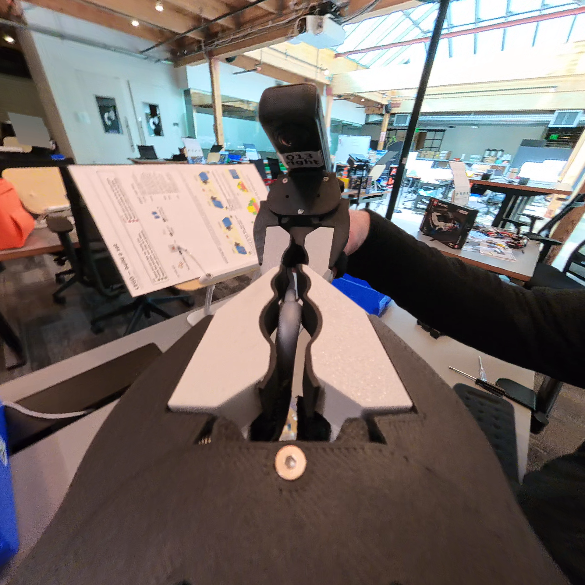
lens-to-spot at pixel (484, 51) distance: 464 cm
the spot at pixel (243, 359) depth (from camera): 8 cm
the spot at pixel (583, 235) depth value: 391 cm
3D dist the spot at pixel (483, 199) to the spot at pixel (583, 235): 157 cm
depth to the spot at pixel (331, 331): 9 cm
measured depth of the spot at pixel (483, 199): 412 cm
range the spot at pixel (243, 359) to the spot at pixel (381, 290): 30 cm
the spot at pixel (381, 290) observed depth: 34 cm
